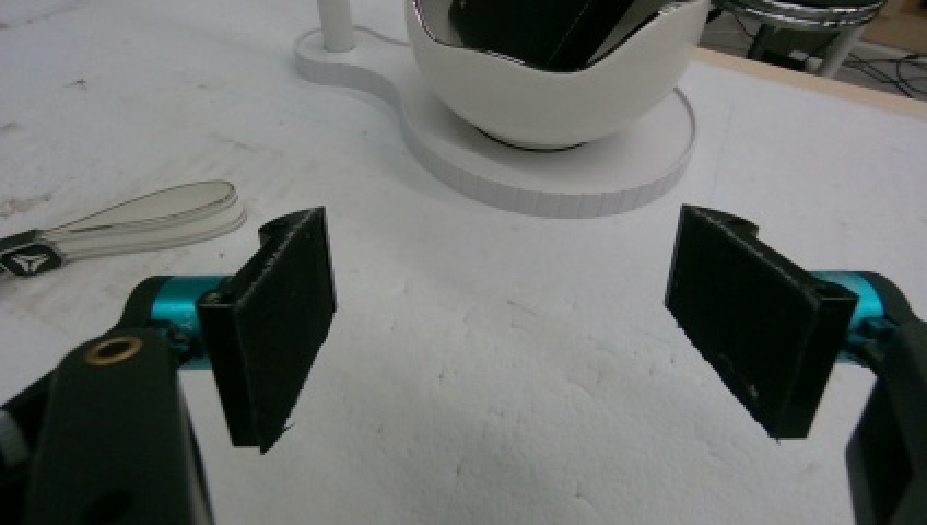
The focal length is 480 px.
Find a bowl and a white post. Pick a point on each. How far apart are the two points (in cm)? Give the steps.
Bowl: at (543, 110), depth ≈ 19.6 cm
White post: at (335, 42), depth ≈ 30.0 cm
Gap across the image ≈ 13.7 cm
Depth gap = 30.0 - 19.6 = 10.4 cm
Total distance = √(gap across the image² + depth gap²) = √(13.7² + 10.4²) = 17.2 cm
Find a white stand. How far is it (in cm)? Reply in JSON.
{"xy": [597, 180], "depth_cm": 22.7}
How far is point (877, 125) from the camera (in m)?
0.298
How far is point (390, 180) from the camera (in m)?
0.239
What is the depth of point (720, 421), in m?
0.162
